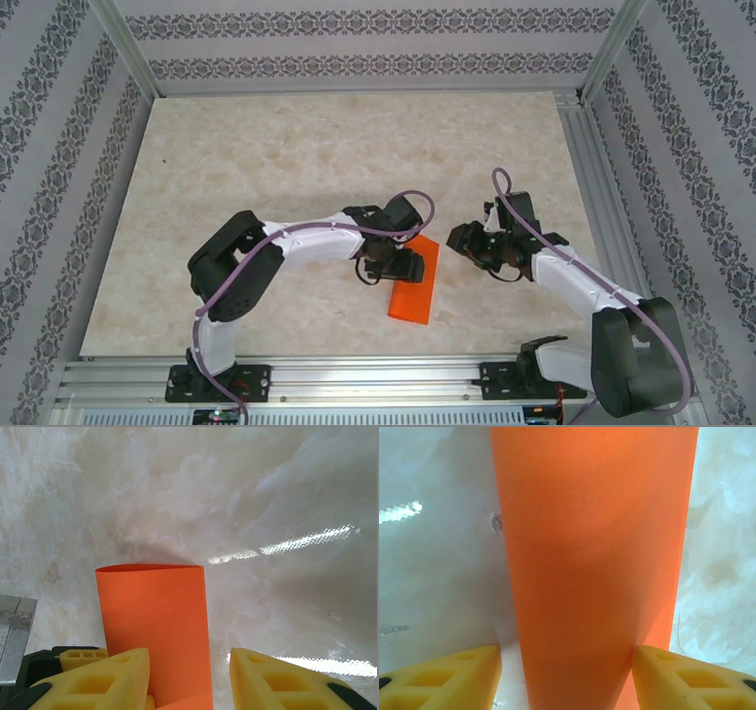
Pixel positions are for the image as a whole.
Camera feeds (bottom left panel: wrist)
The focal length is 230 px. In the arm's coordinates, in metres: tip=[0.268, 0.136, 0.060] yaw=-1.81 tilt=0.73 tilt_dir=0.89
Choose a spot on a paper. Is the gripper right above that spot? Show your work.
Paper: at (154, 616)
Spot straight below the gripper: (245, 621)
Error right in the picture ≈ -0.050 m
Error up in the picture ≈ -0.001 m
Picture right, in the arm's axes = (cos(yaw), sin(yaw)) = (cos(-1.81), sin(-1.81)) = (-0.237, -0.972)
Picture up, in the arm's axes = (-sin(yaw), cos(yaw)) = (0.972, -0.237)
Move = error right × picture right + error up × picture up = -0.050 × (-0.237, -0.972) + (-0.001) × (0.972, -0.237) = (0.011, 0.049) m
Target = tip + move = (0.268, 0.136) + (0.011, 0.049) = (0.279, 0.185) m
Distance to move = √(0.011² + 0.049²) = 0.050 m
Lined up (within 0.02 m)? 0.050 ≥ 0.02, so no
